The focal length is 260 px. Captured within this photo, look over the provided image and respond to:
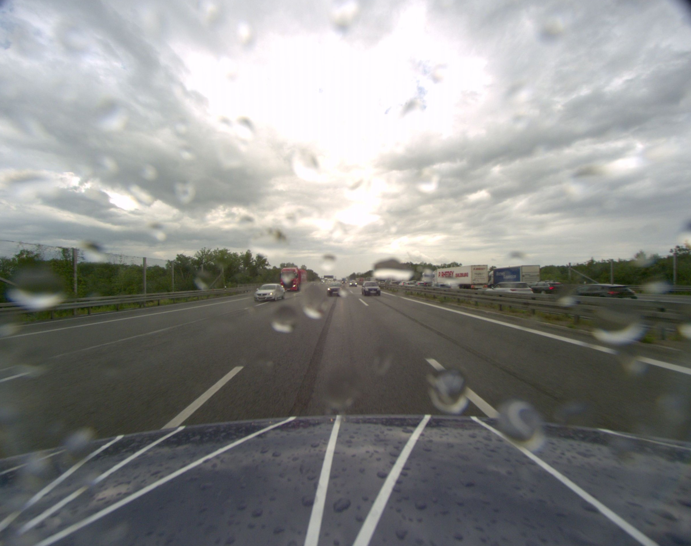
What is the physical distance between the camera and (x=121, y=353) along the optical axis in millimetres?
6322

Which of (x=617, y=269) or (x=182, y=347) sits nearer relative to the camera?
(x=182, y=347)

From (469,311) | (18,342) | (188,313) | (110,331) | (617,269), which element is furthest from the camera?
(617,269)

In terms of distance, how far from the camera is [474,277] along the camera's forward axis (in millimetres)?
39358

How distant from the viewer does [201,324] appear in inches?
417

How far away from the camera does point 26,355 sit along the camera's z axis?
6.33 m

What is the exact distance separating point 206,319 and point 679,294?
137 ft

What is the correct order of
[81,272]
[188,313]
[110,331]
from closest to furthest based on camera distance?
[110,331] < [188,313] < [81,272]

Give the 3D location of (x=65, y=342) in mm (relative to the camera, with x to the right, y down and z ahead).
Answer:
(-8466, 2117, 7641)

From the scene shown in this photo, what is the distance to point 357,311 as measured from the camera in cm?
1344

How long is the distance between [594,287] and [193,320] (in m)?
43.4

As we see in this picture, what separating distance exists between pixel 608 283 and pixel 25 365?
5135 cm

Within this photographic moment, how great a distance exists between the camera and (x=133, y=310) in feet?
57.6

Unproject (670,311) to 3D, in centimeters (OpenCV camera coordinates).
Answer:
(672, 82, 555)

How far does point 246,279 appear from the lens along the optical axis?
76.3 meters

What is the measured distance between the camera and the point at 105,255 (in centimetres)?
1876

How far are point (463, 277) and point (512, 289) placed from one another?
2284 centimetres

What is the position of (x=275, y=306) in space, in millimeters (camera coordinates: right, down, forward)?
(-4727, 2270, 17530)

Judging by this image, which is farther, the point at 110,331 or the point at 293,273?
the point at 293,273

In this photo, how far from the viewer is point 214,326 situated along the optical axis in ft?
33.2

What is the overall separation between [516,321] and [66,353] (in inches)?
531

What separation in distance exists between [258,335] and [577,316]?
9177 millimetres

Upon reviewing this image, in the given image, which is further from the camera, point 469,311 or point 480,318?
point 469,311
